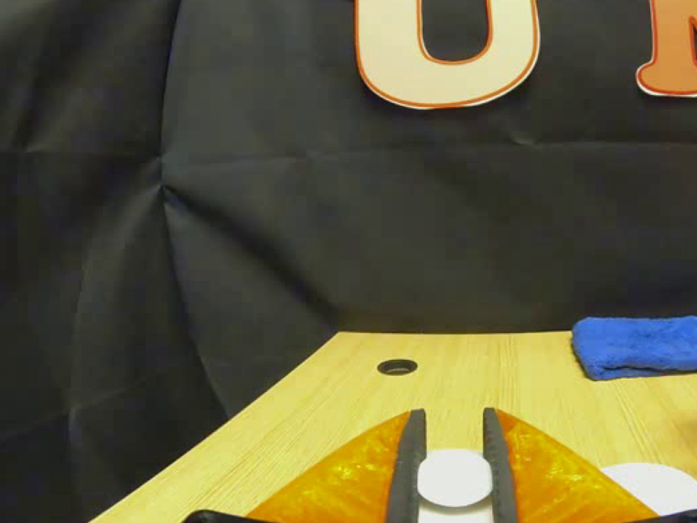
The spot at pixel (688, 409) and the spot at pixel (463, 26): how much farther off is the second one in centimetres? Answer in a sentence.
From the viewpoint, the spot at pixel (463, 26) is farther than the spot at pixel (688, 409) by approximately 20.6 centimetres.
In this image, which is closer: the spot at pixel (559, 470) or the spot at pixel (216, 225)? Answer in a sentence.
Of the spot at pixel (559, 470) and the spot at pixel (216, 225), the shallower in depth is the spot at pixel (559, 470).
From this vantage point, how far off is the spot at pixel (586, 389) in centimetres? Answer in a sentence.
The range from the camera to the spot at pixel (586, 389) is 41.8 centimetres.
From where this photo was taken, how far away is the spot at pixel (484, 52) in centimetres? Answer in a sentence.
The range from the camera to the spot at pixel (484, 52) is 51.5 centimetres.
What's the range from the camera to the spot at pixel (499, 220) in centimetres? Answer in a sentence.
The camera sees the spot at pixel (499, 220) at a depth of 57.9 centimetres.
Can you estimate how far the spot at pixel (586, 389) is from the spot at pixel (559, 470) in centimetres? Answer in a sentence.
Going straight from the spot at pixel (559, 470) to the spot at pixel (586, 389) covers 40.5 centimetres.
